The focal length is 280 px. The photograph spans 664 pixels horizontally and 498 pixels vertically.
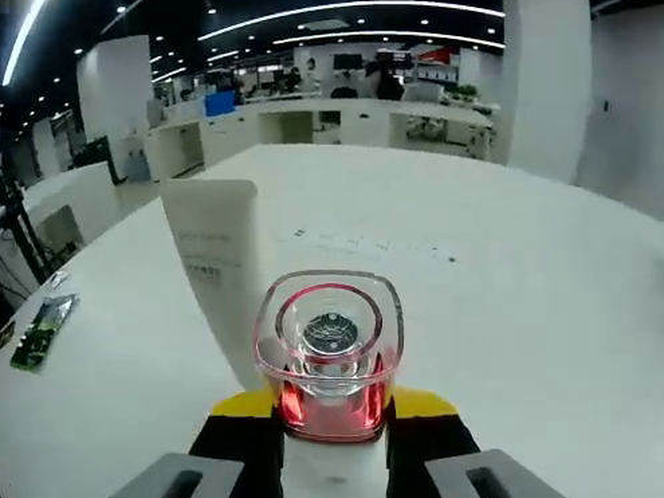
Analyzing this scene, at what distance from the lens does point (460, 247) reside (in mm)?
379

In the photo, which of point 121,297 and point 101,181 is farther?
point 101,181

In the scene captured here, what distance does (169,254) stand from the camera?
0.400m

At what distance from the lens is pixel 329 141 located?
3.431 meters

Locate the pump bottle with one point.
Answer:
(327, 352)

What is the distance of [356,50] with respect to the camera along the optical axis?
14.916 feet

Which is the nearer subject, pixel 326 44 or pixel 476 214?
pixel 476 214

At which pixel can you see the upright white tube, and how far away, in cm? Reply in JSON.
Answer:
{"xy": [216, 263], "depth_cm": 12.2}

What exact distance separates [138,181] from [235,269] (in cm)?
455.3

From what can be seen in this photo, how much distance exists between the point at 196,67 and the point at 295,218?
5.965 m

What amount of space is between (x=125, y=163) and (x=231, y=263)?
4.731 meters

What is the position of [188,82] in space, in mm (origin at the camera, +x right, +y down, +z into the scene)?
(-2805, -3323, 4370)

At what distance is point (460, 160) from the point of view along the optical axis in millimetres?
766

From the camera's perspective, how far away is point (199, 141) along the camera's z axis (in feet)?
11.171

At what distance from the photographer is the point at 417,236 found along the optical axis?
1.328 feet

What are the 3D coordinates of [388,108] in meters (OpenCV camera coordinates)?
(0.463, -1.177, 2.126)

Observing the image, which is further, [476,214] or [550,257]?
[476,214]

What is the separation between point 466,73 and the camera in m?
4.084

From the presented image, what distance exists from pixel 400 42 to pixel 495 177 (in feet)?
17.518
